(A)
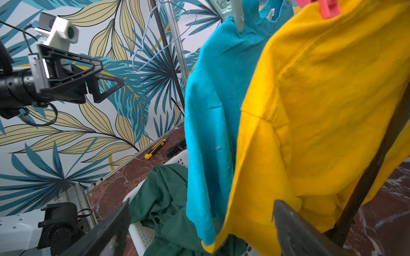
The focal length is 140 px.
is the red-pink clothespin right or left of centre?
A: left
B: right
B
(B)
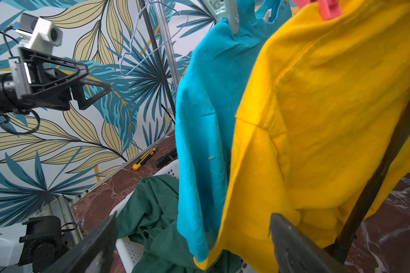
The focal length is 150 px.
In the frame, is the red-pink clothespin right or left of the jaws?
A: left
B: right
B
